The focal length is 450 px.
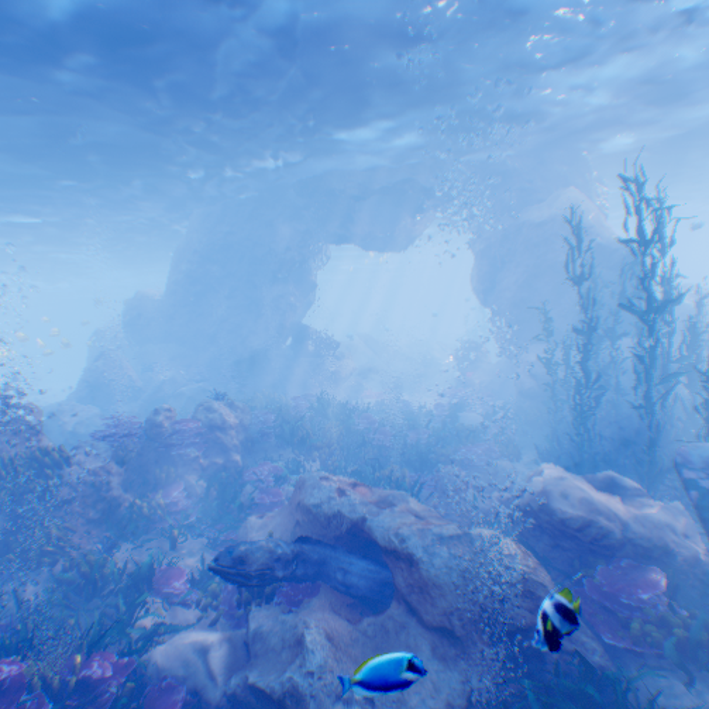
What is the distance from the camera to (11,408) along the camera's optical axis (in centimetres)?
1137

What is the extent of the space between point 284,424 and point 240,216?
14.7 metres

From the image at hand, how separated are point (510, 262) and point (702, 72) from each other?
9.58 m

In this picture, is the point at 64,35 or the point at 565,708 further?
the point at 64,35

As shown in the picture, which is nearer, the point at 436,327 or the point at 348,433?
the point at 348,433

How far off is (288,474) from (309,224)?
16060 millimetres

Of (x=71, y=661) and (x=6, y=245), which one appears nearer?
(x=71, y=661)

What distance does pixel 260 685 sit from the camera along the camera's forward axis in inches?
254

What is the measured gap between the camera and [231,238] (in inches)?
1037

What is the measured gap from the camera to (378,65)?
13.8m

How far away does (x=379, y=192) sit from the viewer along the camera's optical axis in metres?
23.5

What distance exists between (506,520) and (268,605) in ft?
20.5

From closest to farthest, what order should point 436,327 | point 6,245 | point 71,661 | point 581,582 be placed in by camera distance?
point 71,661, point 581,582, point 6,245, point 436,327

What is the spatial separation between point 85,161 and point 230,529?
1589 cm

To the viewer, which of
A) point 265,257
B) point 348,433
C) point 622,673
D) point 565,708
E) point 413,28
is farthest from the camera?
point 265,257

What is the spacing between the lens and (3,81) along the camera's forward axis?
479 inches

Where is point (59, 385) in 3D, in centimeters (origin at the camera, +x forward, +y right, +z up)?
(5692, -3875, -417)

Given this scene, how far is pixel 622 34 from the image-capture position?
13772 millimetres

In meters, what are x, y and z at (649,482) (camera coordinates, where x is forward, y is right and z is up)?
(11.93, 7.57, -3.36)

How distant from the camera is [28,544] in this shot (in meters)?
9.49

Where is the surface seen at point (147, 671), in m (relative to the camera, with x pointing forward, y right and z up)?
(7.31, -3.60, -5.51)

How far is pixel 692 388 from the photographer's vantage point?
14712 millimetres

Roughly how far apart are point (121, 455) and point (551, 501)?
34.5ft
